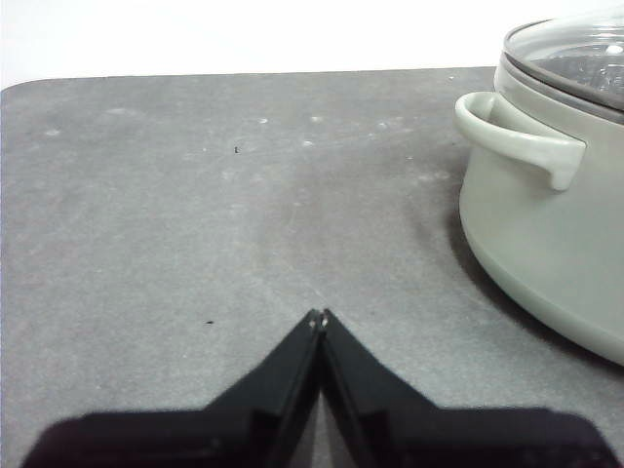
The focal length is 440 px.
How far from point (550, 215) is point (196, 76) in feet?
1.970

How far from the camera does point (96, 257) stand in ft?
1.054

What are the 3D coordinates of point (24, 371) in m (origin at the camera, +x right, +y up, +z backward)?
(-0.161, -0.075, -0.242)

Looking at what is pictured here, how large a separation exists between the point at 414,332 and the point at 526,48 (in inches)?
7.82

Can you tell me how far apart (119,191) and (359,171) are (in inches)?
8.73

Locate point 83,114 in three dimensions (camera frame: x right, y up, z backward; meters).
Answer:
(-0.294, 0.150, -0.555)

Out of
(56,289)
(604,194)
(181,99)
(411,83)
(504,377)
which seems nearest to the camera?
(604,194)

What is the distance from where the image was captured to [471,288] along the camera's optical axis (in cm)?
29.7

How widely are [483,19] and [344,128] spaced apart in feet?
1.118

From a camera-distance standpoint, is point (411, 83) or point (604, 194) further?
point (411, 83)

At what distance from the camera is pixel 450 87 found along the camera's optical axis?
636 mm

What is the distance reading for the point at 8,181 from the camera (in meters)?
0.413

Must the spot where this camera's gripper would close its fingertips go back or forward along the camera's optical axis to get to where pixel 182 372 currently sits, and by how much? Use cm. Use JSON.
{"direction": "forward", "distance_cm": 11.0}

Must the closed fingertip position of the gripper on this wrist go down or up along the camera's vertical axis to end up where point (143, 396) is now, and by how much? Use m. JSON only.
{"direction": "down", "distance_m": 0.057}

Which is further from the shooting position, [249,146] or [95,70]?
[95,70]

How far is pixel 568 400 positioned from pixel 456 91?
1.614 ft

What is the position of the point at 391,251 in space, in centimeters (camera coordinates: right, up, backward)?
(5.4, -1.2, -33.0)

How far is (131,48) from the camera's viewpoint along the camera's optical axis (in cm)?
67.3

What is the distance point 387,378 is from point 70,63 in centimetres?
76.6

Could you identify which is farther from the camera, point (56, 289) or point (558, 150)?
point (56, 289)

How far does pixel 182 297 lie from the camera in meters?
0.289

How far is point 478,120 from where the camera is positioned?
210 mm

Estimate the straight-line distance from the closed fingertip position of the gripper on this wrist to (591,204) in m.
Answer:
0.147

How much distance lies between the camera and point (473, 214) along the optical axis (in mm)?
281

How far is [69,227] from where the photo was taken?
35.3 cm

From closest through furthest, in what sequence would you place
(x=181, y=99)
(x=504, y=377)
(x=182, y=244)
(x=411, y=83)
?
(x=504, y=377) → (x=182, y=244) → (x=181, y=99) → (x=411, y=83)

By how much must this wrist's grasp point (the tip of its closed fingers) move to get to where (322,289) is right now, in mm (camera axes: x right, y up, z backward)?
(2, -10, -163)
